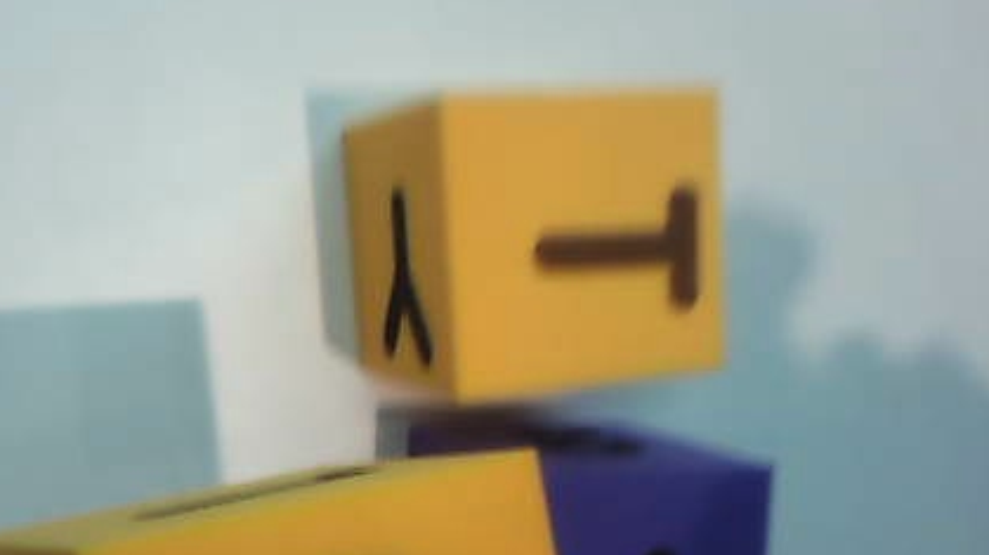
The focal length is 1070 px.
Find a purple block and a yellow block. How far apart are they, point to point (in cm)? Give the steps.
Purple block: pixel (662, 520), depth ≈ 18.4 cm
Yellow block: pixel (555, 218), depth ≈ 17.1 cm
Offset in the image plane ≈ 5.4 cm
Depth offset = 18.4 - 17.1 = 1.3 cm
Total distance = √(offset in the image plane² + depth offset²) = √(5.4² + 1.3²) = 5.6 cm
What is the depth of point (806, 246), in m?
0.248
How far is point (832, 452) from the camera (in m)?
0.258
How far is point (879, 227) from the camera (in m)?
0.255
